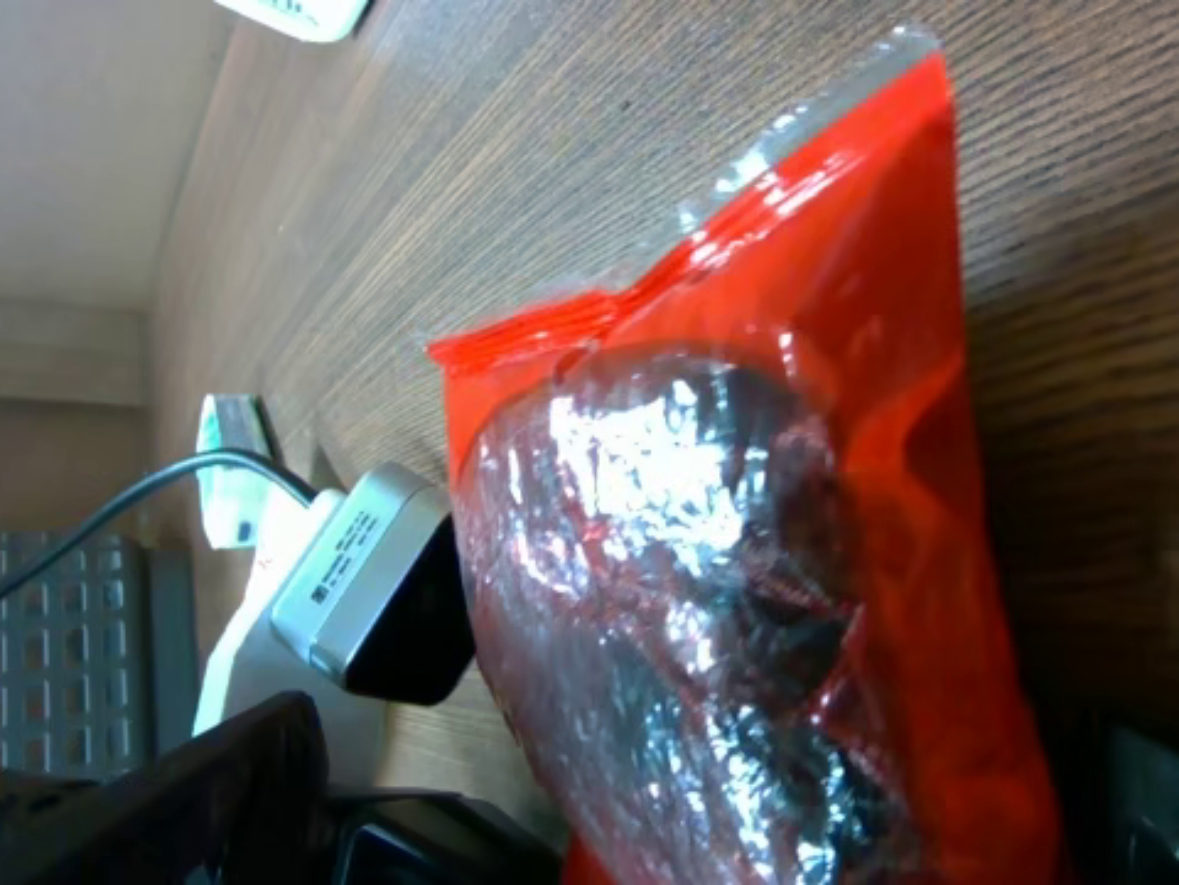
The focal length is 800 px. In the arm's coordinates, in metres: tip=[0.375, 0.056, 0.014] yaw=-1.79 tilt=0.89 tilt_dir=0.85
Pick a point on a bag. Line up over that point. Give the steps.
Bag: at (718, 480)
Going straight down, the gripper lands at: (700, 733)
Error right in the picture ≈ 0.010 m
Error up in the picture ≈ 0.031 m
Picture right, in the arm's axes = (cos(yaw), sin(yaw)) = (cos(-1.79), sin(-1.79)) = (-0.217, -0.976)
Picture up, in the arm's axes = (-sin(yaw), cos(yaw)) = (0.976, -0.217)
Move = error right × picture right + error up × picture up = 0.010 × (-0.217, -0.976) + 0.031 × (0.976, -0.217) = (0.028, -0.016) m
Goal = tip + move = (0.375, 0.056) + (0.028, -0.016) = (0.403, 0.040) m
Distance to move = √(0.028² + (-0.016)²) = 0.032 m
Lined up before moving (within 0.02 m)? 0.032 ≥ 0.02, so no
